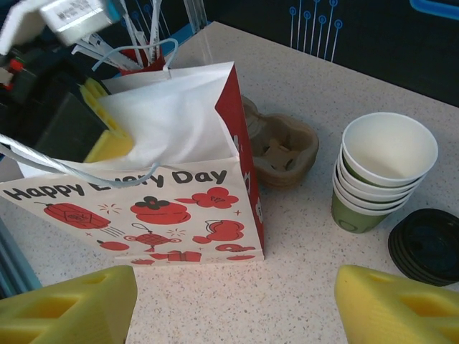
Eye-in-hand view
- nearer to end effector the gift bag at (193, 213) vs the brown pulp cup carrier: The gift bag.
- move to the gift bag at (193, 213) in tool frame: Left: 37 mm; down: 81 mm; forward: 158 mm.
